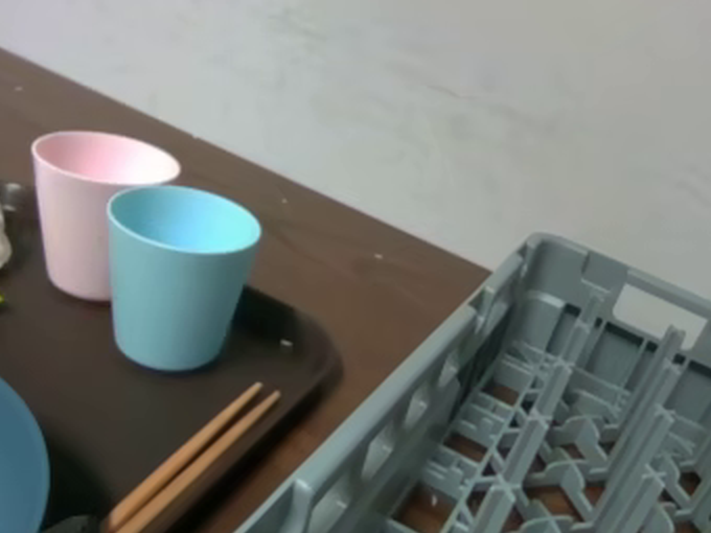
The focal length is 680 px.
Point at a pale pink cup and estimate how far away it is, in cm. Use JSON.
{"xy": [95, 157], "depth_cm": 40.4}
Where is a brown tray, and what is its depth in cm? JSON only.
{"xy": [118, 410], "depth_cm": 34.0}
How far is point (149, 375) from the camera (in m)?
0.370
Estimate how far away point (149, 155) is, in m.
0.411
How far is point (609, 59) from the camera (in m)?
0.545
